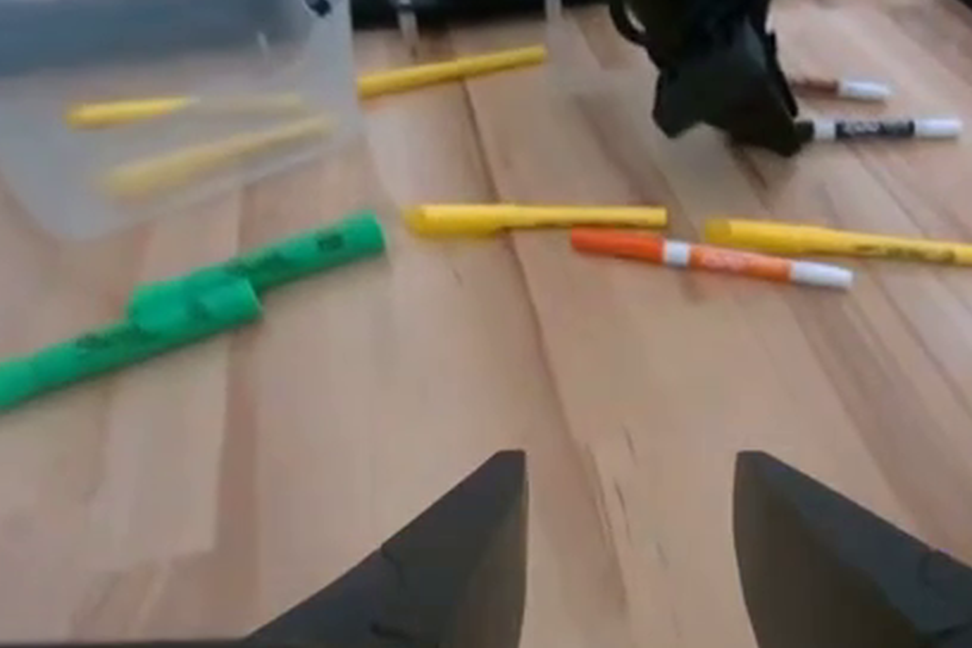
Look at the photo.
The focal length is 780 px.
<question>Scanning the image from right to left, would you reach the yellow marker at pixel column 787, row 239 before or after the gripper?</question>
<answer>before</answer>
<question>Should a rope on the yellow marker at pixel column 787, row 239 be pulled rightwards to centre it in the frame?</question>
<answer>no</answer>
